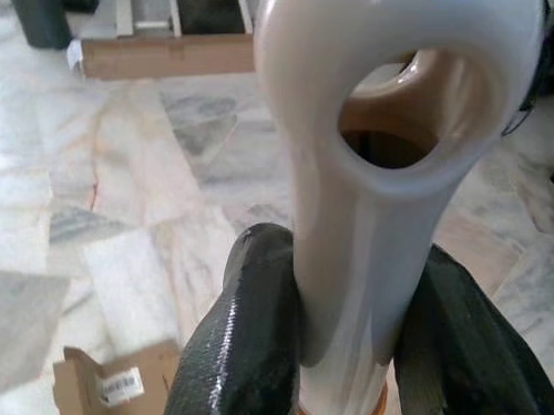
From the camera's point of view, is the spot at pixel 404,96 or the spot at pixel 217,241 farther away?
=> the spot at pixel 217,241
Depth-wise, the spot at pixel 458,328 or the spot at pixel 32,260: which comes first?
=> the spot at pixel 458,328
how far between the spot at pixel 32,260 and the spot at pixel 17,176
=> 24.6 centimetres
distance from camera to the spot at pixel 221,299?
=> 7.2 centimetres
